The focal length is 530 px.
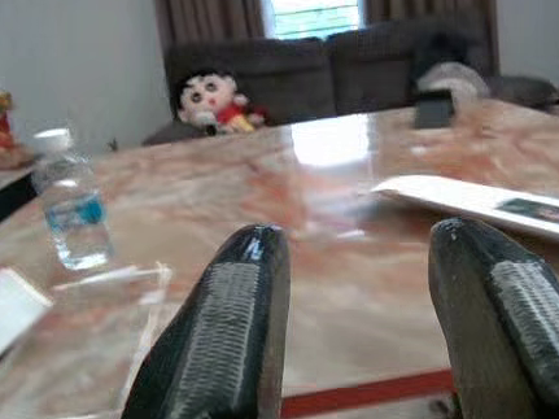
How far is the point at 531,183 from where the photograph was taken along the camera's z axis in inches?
22.32

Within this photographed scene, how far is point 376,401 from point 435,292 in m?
0.226

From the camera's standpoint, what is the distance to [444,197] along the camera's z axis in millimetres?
470

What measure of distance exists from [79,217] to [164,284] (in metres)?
0.116

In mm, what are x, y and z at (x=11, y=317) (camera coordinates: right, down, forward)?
(-199, 80, 411)

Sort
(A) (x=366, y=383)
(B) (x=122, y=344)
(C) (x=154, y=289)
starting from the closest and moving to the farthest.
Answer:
1. (A) (x=366, y=383)
2. (B) (x=122, y=344)
3. (C) (x=154, y=289)

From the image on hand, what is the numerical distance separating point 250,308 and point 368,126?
0.931 meters

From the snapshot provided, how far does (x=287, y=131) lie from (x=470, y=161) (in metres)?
0.438

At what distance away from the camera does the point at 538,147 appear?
69.6cm

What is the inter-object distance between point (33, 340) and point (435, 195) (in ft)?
1.156

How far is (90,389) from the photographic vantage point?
13.39 inches

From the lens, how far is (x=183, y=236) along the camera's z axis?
0.571 m

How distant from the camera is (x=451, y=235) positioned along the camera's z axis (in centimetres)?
8.8

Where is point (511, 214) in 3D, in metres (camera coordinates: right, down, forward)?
(0.187, 0.004, 0.413)

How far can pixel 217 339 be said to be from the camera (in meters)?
0.062

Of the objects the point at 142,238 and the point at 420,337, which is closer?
the point at 420,337

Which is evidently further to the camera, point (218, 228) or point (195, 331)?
point (218, 228)

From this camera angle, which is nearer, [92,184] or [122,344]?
[122,344]

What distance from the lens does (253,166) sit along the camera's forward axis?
0.822 metres

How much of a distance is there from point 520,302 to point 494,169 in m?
0.617

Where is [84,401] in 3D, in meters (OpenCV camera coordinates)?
(-0.116, 0.115, 0.330)

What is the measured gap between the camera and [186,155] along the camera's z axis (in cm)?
96.7

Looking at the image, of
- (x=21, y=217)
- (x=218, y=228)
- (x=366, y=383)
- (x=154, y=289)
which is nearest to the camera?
(x=366, y=383)
